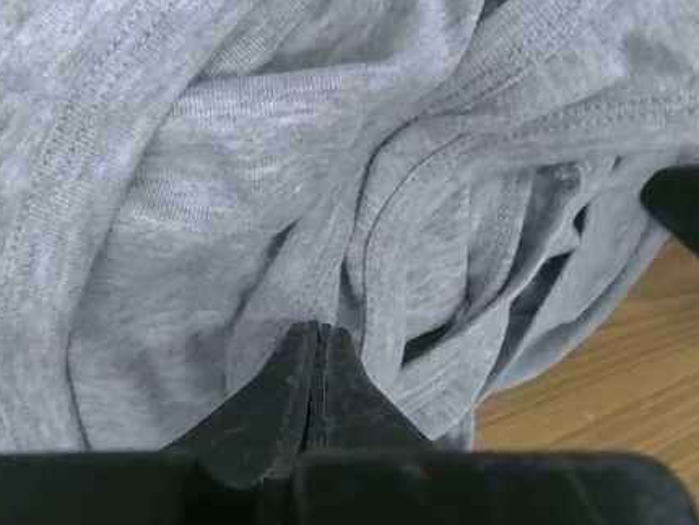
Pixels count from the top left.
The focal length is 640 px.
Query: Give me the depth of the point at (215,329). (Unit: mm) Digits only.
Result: 150
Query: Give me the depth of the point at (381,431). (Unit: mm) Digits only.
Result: 84
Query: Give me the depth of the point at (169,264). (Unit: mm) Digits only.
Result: 133
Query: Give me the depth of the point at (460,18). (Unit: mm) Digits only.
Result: 139
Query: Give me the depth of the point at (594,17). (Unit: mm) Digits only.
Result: 148
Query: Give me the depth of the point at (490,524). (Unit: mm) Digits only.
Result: 32
